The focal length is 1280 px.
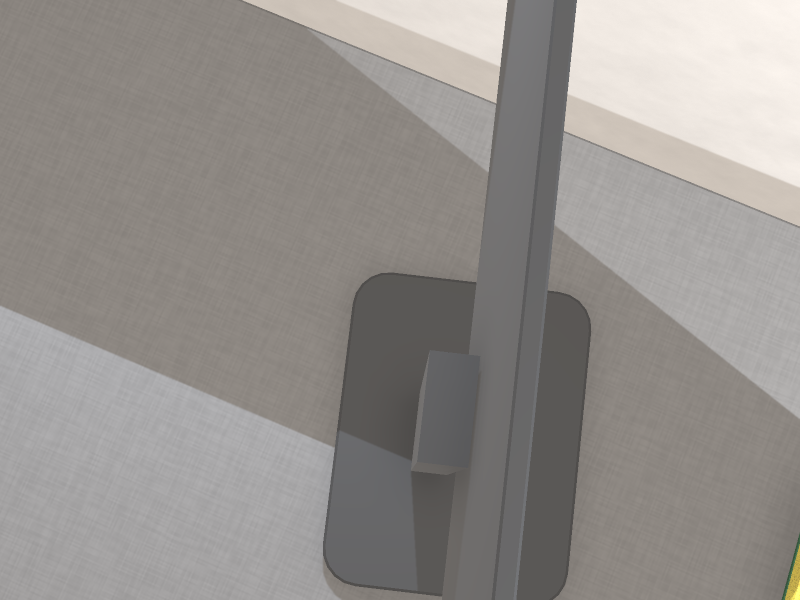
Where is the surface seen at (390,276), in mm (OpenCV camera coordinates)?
(-7, -17, 909)

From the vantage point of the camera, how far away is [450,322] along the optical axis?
90.5cm

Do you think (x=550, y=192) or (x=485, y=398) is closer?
(x=550, y=192)

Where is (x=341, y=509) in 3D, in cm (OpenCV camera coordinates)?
(-4.0, 14.5, 88.5)

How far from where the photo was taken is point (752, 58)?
3.304 ft

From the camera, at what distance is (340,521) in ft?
2.900

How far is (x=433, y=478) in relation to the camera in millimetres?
888

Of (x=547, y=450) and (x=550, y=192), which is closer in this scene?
(x=550, y=192)

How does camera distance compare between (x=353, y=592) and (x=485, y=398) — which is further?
(x=353, y=592)

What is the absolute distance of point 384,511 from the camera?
885mm

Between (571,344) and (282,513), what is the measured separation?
0.235 meters

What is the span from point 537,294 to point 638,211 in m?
0.516

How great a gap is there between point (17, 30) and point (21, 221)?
14.4 centimetres

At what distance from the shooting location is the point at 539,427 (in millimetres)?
894

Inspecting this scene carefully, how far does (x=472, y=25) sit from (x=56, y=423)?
537mm

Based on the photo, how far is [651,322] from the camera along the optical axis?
0.915 m

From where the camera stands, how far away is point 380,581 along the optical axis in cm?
87.8
